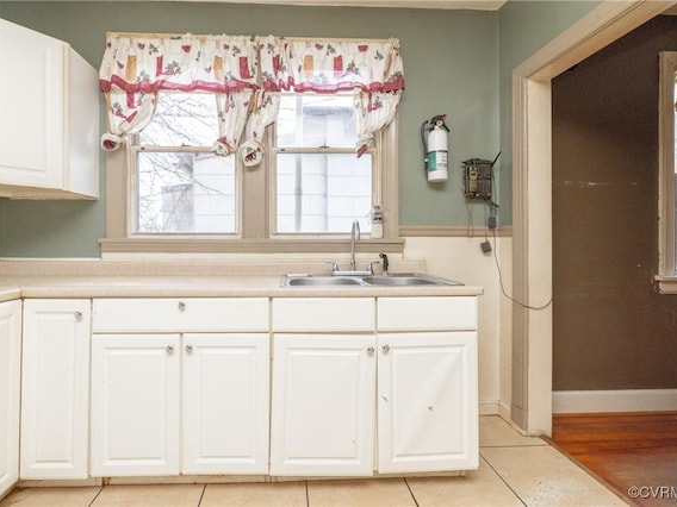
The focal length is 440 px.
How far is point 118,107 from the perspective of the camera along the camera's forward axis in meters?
2.35

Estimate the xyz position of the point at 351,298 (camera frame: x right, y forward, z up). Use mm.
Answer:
(51, 1842, -188)

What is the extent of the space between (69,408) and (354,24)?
245 cm

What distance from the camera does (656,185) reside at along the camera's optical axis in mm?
2749

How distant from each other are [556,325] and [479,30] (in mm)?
1849

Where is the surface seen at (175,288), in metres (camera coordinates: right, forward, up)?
(-0.68, 1.79, -0.15)

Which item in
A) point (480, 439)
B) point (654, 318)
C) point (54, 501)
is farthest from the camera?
point (654, 318)

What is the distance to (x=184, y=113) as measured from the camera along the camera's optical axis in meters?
2.52

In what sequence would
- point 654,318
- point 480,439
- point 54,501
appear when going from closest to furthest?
point 54,501 < point 480,439 < point 654,318

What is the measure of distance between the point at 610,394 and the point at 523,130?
1724mm

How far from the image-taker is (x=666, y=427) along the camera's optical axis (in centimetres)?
255

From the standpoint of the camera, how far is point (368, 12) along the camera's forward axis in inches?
102

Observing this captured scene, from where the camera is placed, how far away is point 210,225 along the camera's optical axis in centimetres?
254

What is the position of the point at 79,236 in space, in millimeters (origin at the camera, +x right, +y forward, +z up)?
(-1468, 2423, 98)

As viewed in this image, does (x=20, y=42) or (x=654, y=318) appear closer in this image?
(x=20, y=42)

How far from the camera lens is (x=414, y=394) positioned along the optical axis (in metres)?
1.87

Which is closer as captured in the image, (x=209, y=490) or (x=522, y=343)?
(x=209, y=490)

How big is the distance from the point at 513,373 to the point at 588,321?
64 centimetres

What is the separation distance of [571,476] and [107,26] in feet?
10.8

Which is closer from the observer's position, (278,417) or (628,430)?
(278,417)

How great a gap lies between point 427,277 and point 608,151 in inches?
56.3

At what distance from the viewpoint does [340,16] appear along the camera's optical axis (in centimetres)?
256

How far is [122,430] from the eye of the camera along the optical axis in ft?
5.83
